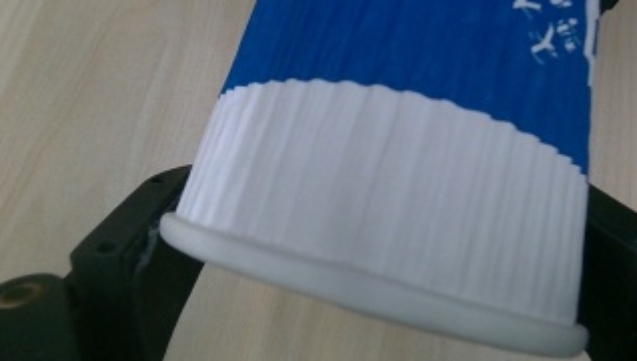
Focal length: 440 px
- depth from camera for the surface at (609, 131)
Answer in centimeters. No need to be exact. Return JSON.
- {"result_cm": 21}
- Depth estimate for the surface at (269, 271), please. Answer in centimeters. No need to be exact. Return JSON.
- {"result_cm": 5}
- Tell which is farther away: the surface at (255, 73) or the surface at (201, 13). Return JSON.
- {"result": "surface at (201, 13)"}
